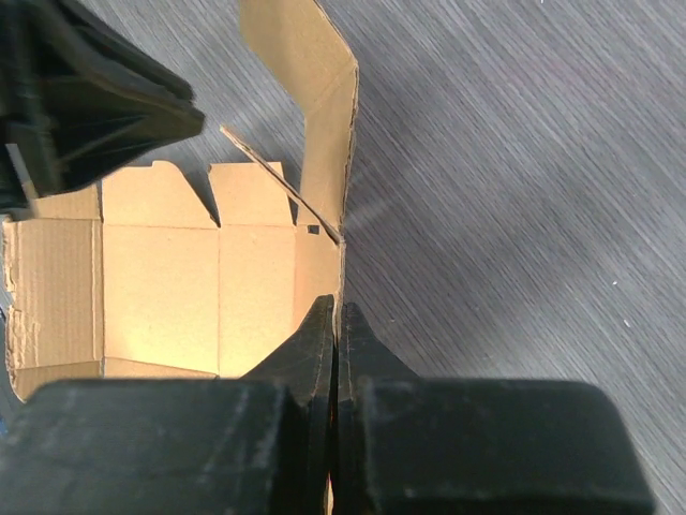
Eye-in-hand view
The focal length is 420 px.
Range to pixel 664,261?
Looks like 20.9 centimeters.

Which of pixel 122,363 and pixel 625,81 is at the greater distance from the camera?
Pixel 122,363 is the more distant one.

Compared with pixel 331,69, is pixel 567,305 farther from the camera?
yes

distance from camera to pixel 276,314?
About 26.6 centimeters.

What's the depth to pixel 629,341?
That's 21.6 centimeters.

